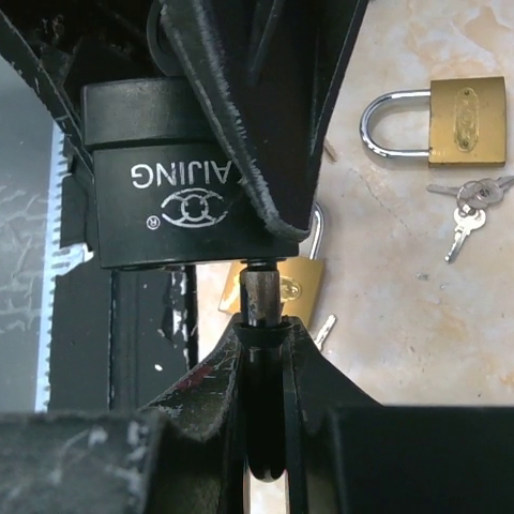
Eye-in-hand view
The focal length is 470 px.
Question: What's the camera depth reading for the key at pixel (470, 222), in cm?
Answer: Approx. 31.4 cm

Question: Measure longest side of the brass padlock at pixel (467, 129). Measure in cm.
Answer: Approx. 9.9 cm

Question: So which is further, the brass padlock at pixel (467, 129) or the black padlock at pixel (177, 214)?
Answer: The brass padlock

